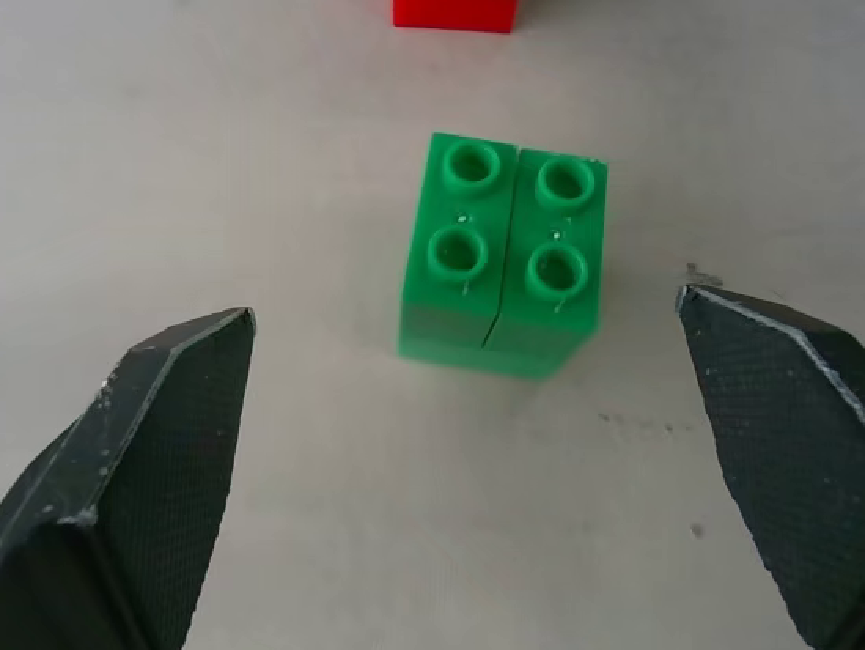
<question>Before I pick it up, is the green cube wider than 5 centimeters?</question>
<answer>No</answer>
